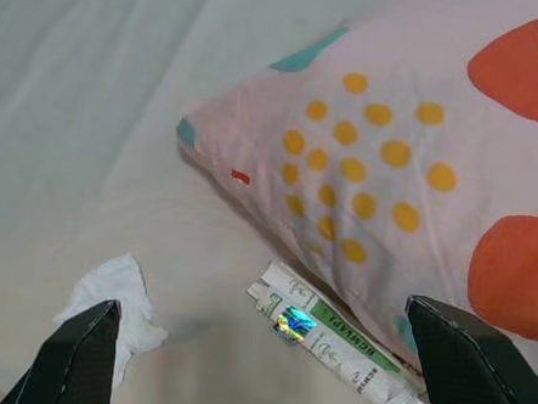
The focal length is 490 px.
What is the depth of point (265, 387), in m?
0.333
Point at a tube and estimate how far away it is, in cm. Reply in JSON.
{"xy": [339, 341], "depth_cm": 33.0}
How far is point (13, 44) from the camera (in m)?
0.578
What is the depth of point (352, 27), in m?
0.293
